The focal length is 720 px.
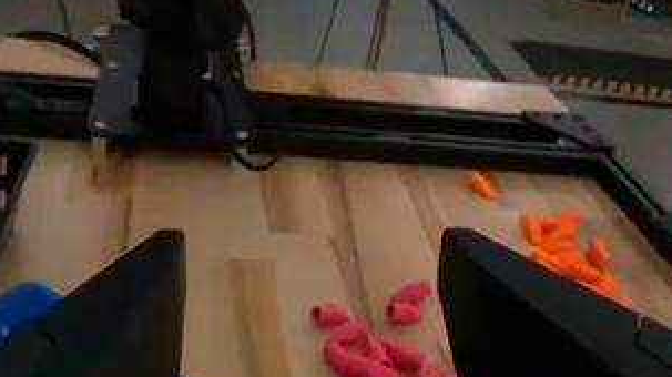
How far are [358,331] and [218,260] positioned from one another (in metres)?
0.101

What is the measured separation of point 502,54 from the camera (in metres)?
3.272

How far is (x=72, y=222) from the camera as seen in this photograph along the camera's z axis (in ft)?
1.500

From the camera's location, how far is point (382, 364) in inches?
15.62

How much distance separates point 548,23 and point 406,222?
11.512ft

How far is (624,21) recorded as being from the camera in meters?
4.031

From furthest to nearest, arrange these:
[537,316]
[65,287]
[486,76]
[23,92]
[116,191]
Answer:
[486,76] > [23,92] > [116,191] > [65,287] > [537,316]

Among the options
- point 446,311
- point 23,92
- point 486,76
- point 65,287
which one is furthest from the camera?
point 486,76

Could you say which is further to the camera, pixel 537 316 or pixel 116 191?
pixel 116 191

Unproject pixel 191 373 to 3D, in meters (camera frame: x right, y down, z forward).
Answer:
(-0.076, 0.096, 0.379)

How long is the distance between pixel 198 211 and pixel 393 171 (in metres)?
0.173

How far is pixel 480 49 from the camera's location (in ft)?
10.738

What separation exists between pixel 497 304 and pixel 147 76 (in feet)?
1.590

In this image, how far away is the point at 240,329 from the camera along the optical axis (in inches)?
16.23

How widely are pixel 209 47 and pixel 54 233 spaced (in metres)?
0.179

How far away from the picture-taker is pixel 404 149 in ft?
1.980

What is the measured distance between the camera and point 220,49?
0.531 metres

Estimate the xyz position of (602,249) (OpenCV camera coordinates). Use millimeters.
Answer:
(186, 42, 542)

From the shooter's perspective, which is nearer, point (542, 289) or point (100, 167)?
point (542, 289)

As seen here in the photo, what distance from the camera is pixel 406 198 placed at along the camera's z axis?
0.565 m

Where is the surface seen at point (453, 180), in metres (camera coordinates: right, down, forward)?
(0.093, -0.007, 0.602)

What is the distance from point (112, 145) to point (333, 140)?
0.176 metres

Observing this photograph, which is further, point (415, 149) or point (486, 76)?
point (486, 76)
